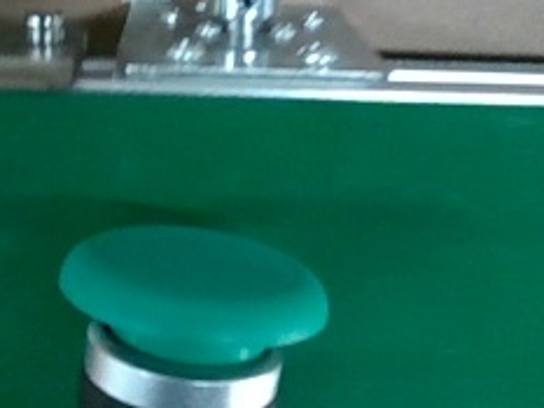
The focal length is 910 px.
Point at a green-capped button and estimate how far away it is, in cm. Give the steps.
Position in the image: (194, 297)
Opposite edges: (66, 296), (325, 296)
Span in pixels = 325 - 66 = 259 px
Physical span ≈ 3.9 cm
Depth = focal length * physical span / span in pixels = 910 * 3.9 / 259 = 13.7 cm
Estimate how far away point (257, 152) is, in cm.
16.1
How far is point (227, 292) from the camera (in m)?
0.134
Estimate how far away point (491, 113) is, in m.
0.160
